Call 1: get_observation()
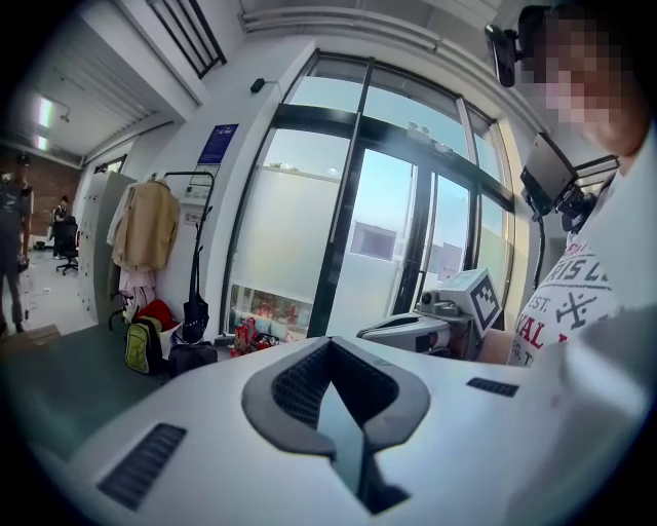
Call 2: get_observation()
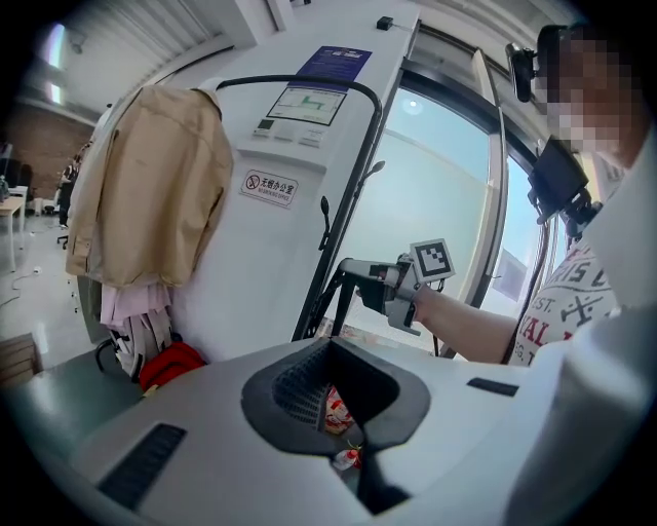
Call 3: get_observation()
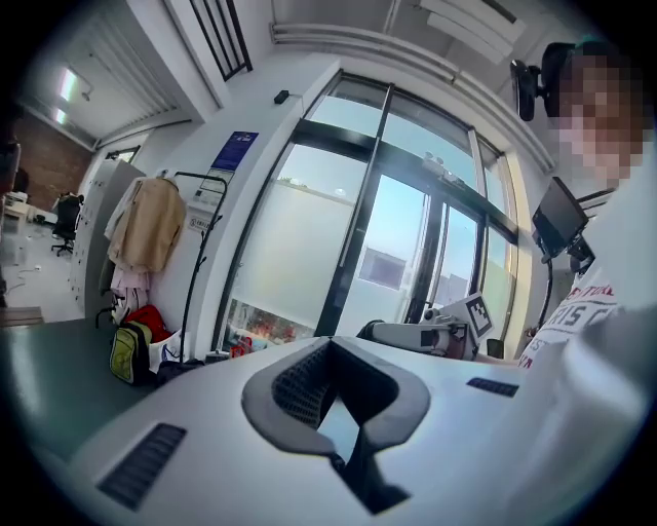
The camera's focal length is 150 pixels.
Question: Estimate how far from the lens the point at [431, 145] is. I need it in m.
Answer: 1.53 m.

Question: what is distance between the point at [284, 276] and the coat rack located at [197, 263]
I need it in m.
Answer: 0.74 m.

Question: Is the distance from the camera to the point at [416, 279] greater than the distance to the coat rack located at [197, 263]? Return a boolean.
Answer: True

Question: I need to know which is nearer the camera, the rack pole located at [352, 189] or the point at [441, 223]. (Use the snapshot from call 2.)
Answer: The rack pole located at [352, 189].

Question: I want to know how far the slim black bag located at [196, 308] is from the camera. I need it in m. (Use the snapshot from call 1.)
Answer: 0.89 m.

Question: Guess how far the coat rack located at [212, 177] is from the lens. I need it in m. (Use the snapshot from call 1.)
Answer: 0.91 m.

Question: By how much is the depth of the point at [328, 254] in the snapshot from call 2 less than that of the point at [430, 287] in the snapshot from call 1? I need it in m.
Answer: 1.16 m.

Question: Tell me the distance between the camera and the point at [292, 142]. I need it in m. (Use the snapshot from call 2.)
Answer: 0.51 m.

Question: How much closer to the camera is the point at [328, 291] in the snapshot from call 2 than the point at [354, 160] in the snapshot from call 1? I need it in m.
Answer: 1.08 m.

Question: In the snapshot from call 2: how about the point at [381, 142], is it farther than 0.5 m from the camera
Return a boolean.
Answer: True

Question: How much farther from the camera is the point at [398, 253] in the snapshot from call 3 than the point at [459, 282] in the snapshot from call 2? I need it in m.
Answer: 0.61 m.

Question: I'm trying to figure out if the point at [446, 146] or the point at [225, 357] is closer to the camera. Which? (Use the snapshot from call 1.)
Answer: The point at [225, 357].

